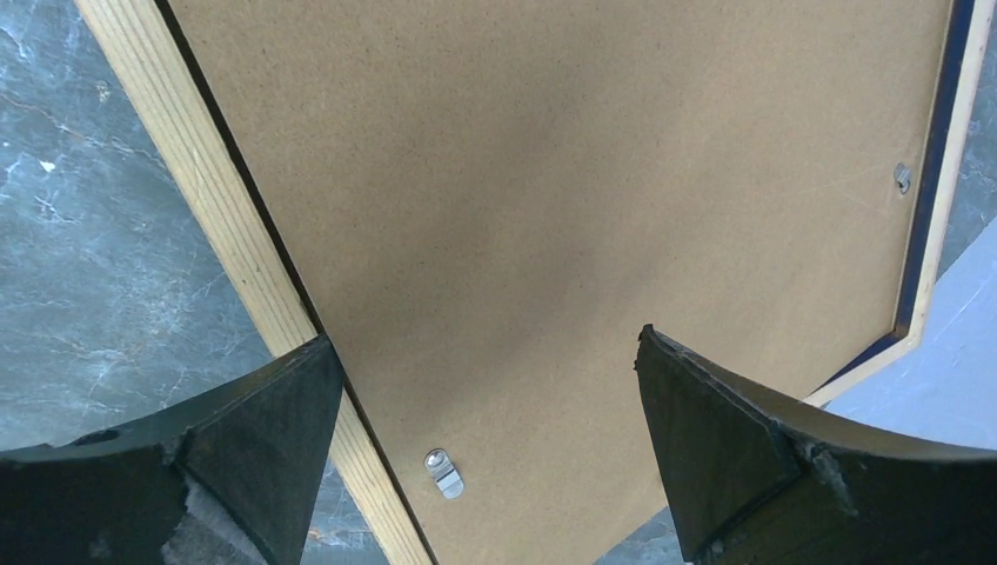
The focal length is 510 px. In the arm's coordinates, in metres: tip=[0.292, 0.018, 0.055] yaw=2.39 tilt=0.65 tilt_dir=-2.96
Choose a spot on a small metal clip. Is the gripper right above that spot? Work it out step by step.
Small metal clip: at (441, 467)
Going straight down, the gripper lands at: (448, 295)
Offset right in the image ≈ -0.005 m
Offset up in the image ≈ -0.076 m
Image right, in the arm's axes = (cos(yaw), sin(yaw)) = (cos(2.39), sin(2.39)) = (-0.731, 0.683)
Image up, in the arm's axes = (-sin(yaw), cos(yaw)) = (-0.683, -0.731)
Move = offset right × image right + offset up × image up = -0.005 × (-0.731, 0.683) + (-0.076) × (-0.683, -0.731) = (0.056, 0.052) m
New position = tip + move = (0.292, 0.018) + (0.056, 0.052) = (0.348, 0.070) m
Distance to move = √(0.056² + 0.052²) = 0.076 m
Lined up (within 0.02 m)? 0.076 ≥ 0.02, so no
